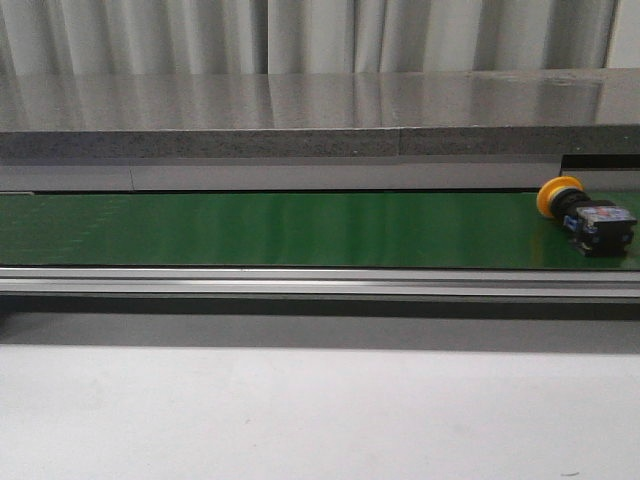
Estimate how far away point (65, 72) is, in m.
1.336
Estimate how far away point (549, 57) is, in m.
1.238
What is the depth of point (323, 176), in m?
0.692
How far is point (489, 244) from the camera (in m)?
0.382
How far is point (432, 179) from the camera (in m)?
0.680
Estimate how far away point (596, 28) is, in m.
1.158
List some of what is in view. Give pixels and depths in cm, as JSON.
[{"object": "aluminium conveyor front rail", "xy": [163, 282], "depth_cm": 36.9}, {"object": "grey stone slab bench", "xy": [594, 109], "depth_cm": 121.0}, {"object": "white pleated curtain", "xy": [38, 37], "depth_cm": 125.8}, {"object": "grey conveyor rear rail", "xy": [573, 172], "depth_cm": 67.1}]
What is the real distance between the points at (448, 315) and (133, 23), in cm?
114.2
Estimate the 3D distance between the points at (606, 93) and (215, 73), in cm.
97.6
